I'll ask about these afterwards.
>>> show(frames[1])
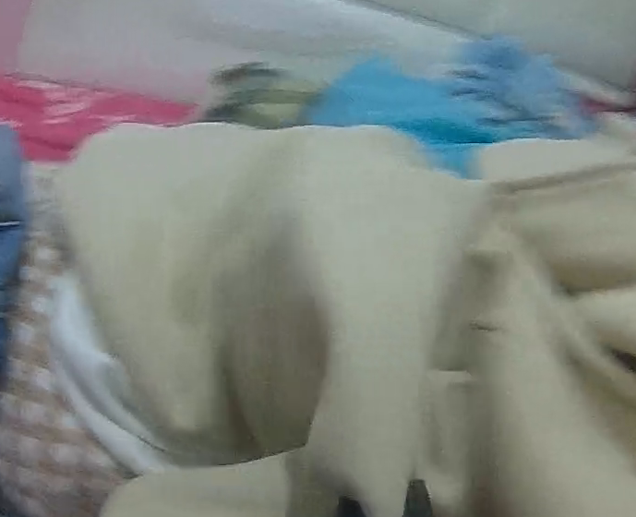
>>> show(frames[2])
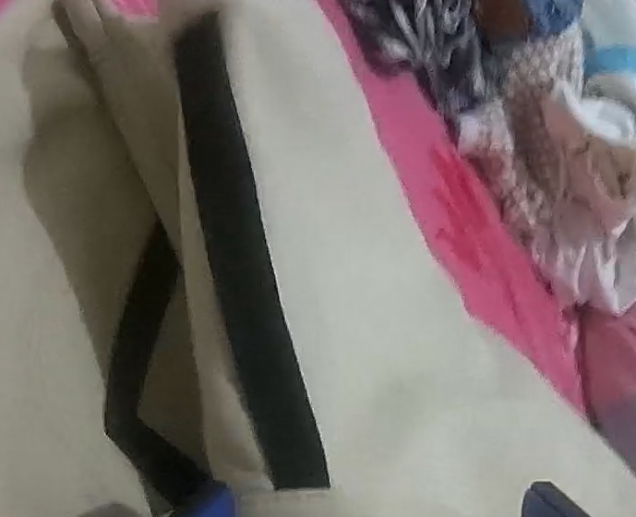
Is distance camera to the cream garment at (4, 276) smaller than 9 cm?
no
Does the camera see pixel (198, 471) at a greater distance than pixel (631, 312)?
no
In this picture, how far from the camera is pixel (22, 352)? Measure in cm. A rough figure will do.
roughly 17 cm
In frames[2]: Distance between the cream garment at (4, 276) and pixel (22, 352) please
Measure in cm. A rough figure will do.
roughly 2 cm
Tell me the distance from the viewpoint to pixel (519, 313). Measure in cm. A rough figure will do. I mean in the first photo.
roughly 18 cm
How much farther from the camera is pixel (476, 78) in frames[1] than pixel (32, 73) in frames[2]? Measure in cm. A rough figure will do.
50 cm
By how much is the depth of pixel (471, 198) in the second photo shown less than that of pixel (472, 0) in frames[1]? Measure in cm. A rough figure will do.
34 cm
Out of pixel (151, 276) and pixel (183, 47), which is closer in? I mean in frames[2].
pixel (183, 47)
